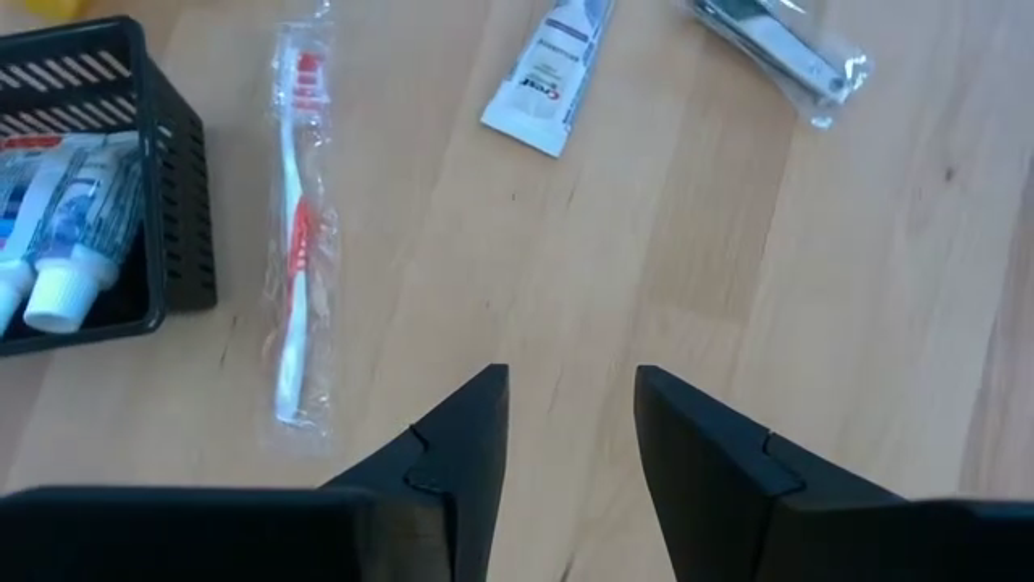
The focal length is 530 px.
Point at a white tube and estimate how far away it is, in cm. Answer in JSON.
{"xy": [550, 73], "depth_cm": 21.8}
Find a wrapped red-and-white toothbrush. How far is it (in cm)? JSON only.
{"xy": [299, 243], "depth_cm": 22.1}
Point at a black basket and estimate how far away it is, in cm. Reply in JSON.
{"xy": [97, 178], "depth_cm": 20.0}
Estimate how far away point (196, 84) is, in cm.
23.6
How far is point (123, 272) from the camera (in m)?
0.214
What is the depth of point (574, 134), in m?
0.224
